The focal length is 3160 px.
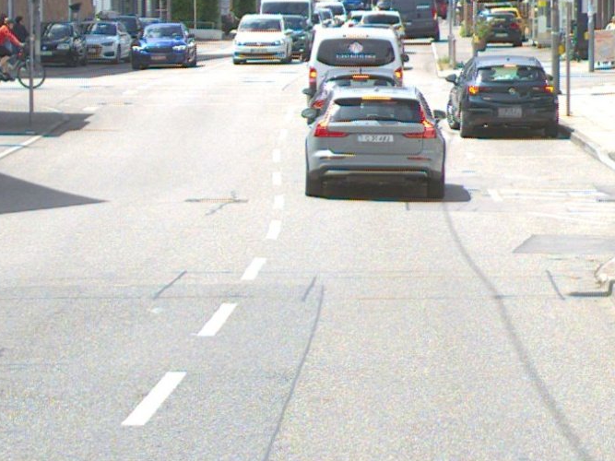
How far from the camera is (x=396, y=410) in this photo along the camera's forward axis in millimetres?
16610

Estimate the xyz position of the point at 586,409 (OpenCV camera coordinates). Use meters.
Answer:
(1.49, 0.95, 16.81)

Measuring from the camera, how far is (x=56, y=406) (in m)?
16.9

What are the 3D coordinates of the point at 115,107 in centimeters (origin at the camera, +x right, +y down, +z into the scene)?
(-409, -261, 6774)

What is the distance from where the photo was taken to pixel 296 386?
18242 mm

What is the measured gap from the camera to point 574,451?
14.9 meters

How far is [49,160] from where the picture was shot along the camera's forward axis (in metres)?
50.7

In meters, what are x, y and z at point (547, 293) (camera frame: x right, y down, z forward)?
(1.94, 0.51, 25.53)

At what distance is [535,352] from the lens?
2043cm

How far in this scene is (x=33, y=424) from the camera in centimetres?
1577

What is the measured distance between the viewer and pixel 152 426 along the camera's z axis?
629 inches

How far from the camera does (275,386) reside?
59.9 ft
